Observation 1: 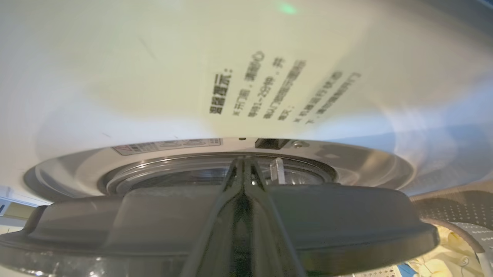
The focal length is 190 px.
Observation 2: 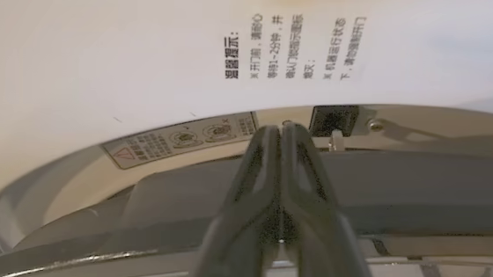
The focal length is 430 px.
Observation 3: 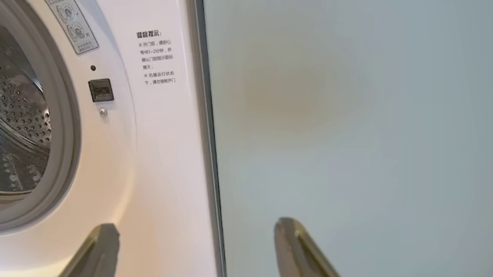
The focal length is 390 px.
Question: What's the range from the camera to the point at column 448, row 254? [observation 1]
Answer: 0.300 metres

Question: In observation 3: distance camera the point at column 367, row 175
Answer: 0.403 metres

